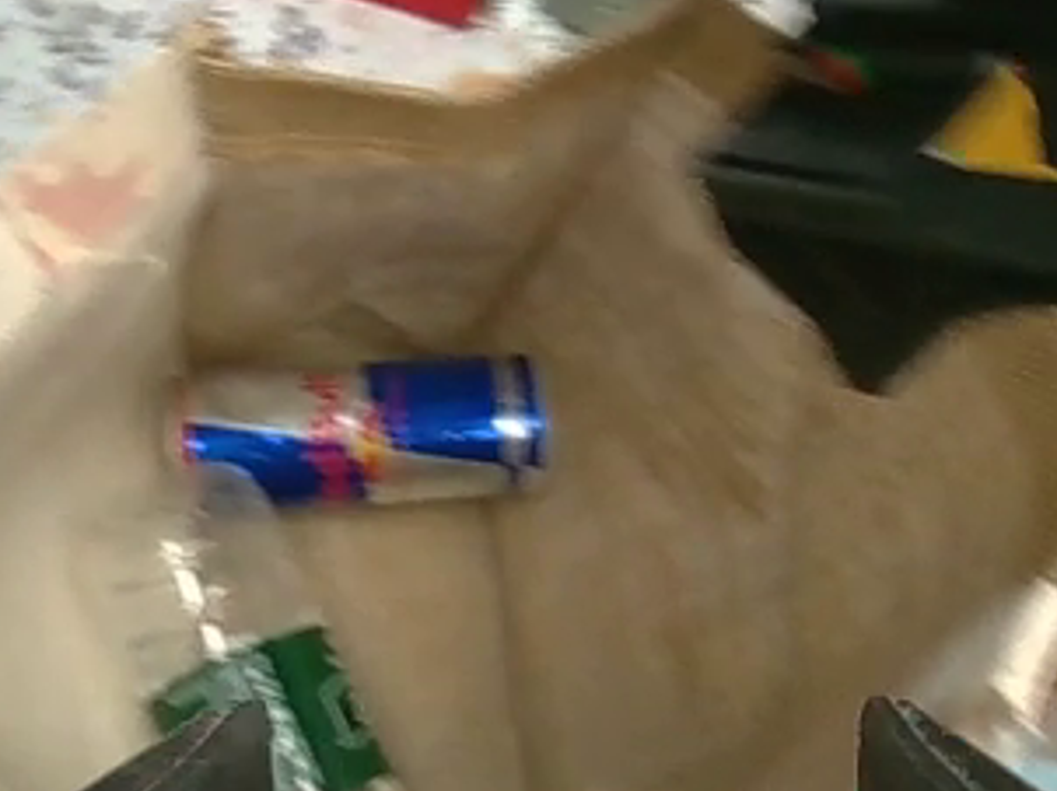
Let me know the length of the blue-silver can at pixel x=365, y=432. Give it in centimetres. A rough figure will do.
Best guess, 13 cm.
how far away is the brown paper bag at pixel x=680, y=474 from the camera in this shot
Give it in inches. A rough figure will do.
Roughly 19 in.
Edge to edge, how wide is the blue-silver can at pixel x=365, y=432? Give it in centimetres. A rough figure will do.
I'd put it at 5 cm.
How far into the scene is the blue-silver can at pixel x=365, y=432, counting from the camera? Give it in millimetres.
Close to 481 mm.
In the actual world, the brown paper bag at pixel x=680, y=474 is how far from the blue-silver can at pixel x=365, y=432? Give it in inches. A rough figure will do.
Looks like 4 in.
